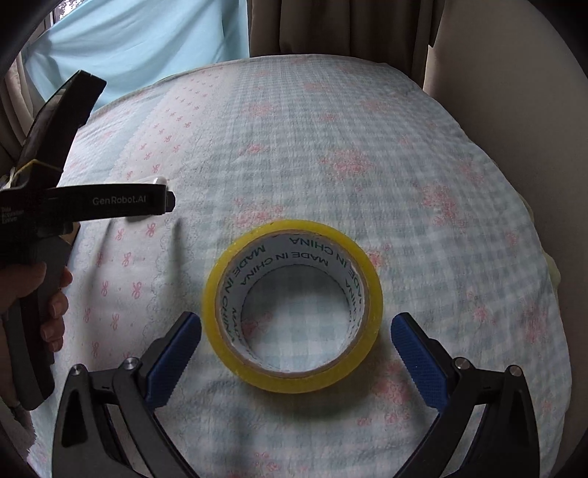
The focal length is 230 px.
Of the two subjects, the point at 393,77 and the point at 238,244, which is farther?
the point at 393,77

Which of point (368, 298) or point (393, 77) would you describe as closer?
point (368, 298)

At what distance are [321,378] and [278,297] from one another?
6.8 cm

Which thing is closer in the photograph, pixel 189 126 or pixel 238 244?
pixel 238 244

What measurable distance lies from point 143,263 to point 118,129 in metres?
0.380

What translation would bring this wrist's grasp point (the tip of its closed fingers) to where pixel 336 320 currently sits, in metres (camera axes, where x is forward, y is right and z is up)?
(0.010, 0.027, -0.008)

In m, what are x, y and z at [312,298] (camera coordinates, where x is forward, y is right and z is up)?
(0.148, 0.012, -0.031)

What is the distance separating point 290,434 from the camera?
0.101m

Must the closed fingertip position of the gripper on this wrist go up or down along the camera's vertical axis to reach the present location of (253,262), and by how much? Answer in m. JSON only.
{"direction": "up", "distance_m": 0.030}

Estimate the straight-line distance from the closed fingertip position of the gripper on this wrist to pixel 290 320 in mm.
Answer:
15

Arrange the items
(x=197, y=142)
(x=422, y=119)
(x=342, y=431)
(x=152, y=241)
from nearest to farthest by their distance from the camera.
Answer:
(x=342, y=431) < (x=152, y=241) < (x=197, y=142) < (x=422, y=119)

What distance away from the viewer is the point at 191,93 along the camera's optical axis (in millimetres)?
339

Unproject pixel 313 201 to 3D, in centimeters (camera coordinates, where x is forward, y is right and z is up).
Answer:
(18.4, 1.6, 4.1)

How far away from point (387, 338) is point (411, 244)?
0.076 meters

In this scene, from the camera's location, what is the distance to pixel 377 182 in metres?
0.192

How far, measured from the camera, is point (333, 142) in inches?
8.75

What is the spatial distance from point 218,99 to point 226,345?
379 millimetres

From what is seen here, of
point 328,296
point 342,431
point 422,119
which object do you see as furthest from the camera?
point 422,119

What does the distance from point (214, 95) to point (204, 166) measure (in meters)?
0.224

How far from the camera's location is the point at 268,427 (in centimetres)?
10.4

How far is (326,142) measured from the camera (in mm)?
222

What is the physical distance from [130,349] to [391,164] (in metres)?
0.291

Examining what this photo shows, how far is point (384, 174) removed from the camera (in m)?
0.197

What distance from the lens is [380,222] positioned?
0.171 metres

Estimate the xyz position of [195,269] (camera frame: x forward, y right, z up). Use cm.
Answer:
(16.1, -7.6, -1.4)

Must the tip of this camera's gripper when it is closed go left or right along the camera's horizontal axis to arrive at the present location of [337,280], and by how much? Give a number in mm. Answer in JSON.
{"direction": "right", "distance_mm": 28}

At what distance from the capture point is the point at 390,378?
0.373 ft
